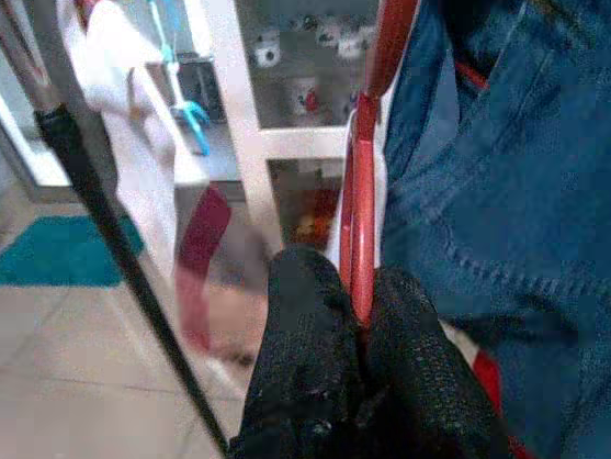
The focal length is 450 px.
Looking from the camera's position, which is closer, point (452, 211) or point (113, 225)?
point (452, 211)

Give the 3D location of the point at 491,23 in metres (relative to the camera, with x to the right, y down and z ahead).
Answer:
(0.110, -0.122, 0.260)

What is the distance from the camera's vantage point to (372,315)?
76 mm

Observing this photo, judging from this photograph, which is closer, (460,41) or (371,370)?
(371,370)

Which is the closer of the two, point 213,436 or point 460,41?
point 460,41

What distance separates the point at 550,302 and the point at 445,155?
0.346 ft

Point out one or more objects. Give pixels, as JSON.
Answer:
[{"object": "thin red plastic hanger", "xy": [361, 210]}]

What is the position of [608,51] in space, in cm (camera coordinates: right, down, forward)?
(13.9, -8.2, 20.0)

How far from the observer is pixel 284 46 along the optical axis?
86.7 centimetres

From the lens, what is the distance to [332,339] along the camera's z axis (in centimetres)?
6.6

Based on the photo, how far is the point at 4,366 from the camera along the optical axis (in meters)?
1.02

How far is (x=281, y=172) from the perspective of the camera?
0.92 meters

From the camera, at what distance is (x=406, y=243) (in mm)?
295

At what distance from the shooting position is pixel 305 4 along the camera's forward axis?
0.82 m

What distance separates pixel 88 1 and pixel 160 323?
0.32 meters

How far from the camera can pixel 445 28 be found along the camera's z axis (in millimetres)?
280
